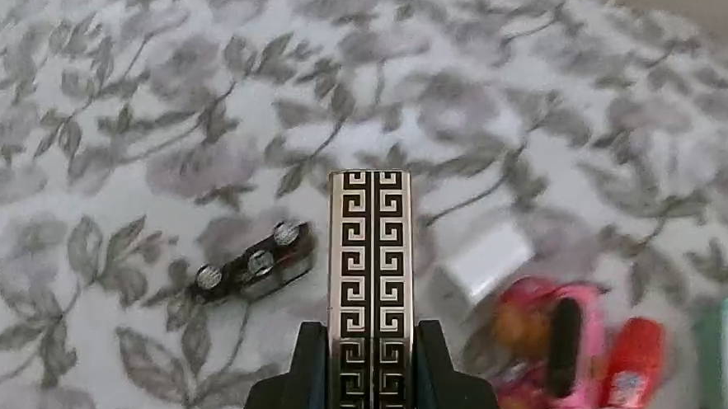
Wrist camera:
**If tape were laid horizontally from the left edge of the picture, which would it reach using less tape, the black toy car located at [254, 270] or the red-and-white tube located at [629, 375]?**
The black toy car

**If the arm must stay on the far side of the black toy car located at [254, 270] from the red-and-white tube located at [629, 375], which side of the black toy car located at [254, 270] should it be on, left or right?**
Left

**Would pulling the orange toy located at [555, 357] to the left bring it closer to the centre of the photo?**
Yes

